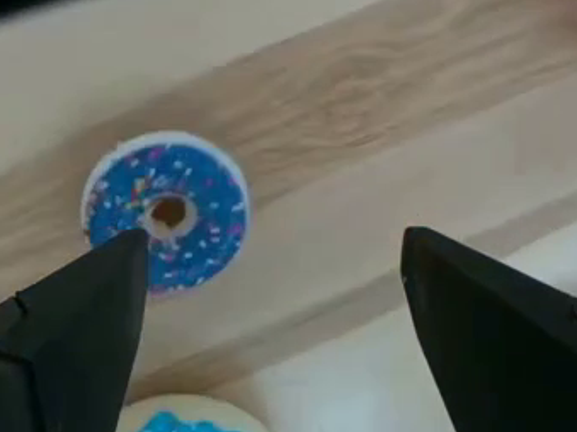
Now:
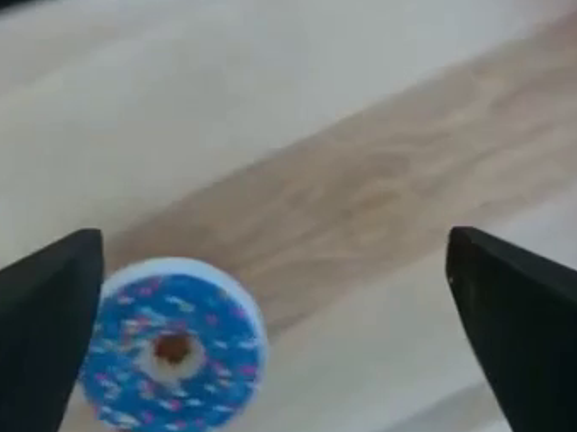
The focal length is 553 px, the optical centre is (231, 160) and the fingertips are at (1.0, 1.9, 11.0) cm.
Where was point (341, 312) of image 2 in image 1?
[315, 190]
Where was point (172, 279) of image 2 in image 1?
[174, 148]
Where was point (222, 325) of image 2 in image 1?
[216, 188]
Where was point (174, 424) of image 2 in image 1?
[170, 273]
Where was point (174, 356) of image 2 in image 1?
[170, 221]
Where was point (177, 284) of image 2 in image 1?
[178, 152]
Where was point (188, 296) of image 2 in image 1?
[187, 162]
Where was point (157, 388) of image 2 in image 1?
[156, 243]
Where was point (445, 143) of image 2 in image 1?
[412, 51]
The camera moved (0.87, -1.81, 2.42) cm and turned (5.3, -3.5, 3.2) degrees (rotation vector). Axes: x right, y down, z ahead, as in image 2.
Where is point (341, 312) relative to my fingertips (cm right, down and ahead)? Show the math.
In image 1: (315, 190)
Lens distortion: small
Without the rotation = (315, 190) rotated by (-5.3, 3.5, -3.2) degrees = (354, 237)
Shift in y = 237 - 312 = -75 px
Pixels from centre = 237 - 160 = 77 px
Depth = (focal length · move down - pixels from centre · move ahead) / shift = (553 · (-1.81) - 77 · 2.42) / (-75) = (-1000.93 - 186.34) / (-75) = -1187.27 / (-75) = 15.8 cm
Right of the camera = (x - centre x) · depth / focal length = (341 - 231) · 15.8 / 553 = 3.1 cm
Down from the camera = (y - centre y) · depth / focal length = (312 - 160) · 15.8 / 553 = 4.3 cm
Offset = (right, down, depth) - fingertips = (3.1, 4.3, 15.8) - (1.0, 1.9, 11.0) = (2.1, 2.4, 4.8) cm
If I closed now, would that point be between the fingertips? no
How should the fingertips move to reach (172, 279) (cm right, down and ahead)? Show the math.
In image 1: (174, 148)
Lens distortion: small
Without the rotation = (174, 148) rotated by (-5.3, 3.5, -3.2) degrees = (209, 201)
Shift in y = 201 - 279 = -78 px
Pixels from centre = 201 - 160 = 41 px
Depth = (focal length · move down - pixels from centre · move ahead) / shift = (553 · (-1.81) - 41 · 2.42) / (-78) = (-1000.93 - 99.22) / (-78) = -1100.15 / (-78) = 14.1 cm
Right of the camera = (x - centre x) · depth / focal length = (172 - 231) · 14.1 / 553 = -1.5 cm
Down from the camera = (y - centre y) · depth / focal length = (279 - 160) · 14.1 / 553 = 3.0 cm
Offset = (right, down, depth) - fingertips = (-1.5, 3.0, 14.1) - (1.0, 1.9, 11.0) = (-2.5, 1.1, 3.1) cm
If I closed now, would that point be between the fingertips? no
